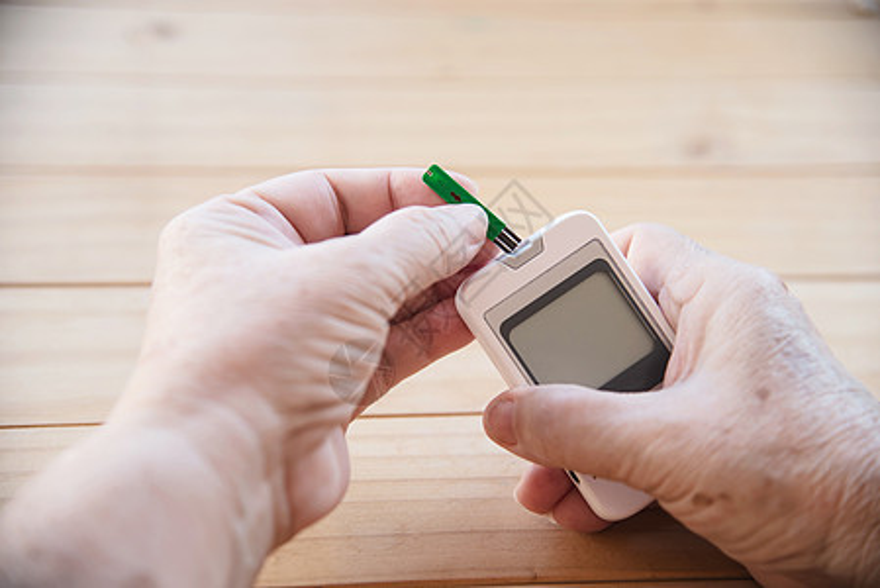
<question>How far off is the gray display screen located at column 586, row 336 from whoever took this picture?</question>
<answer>Somewhere near 0.329 meters.</answer>
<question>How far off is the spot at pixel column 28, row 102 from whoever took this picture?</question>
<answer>Somewhere near 0.407 meters.</answer>
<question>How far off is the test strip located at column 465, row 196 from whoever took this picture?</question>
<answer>Somewhere near 0.335 meters.</answer>
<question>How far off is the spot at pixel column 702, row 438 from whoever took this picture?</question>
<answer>Somewhere near 0.287 meters.</answer>
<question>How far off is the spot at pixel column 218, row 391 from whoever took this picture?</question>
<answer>Somewhere near 0.271 meters.</answer>
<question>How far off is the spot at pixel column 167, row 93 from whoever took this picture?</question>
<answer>Somewhere near 0.414 meters.</answer>
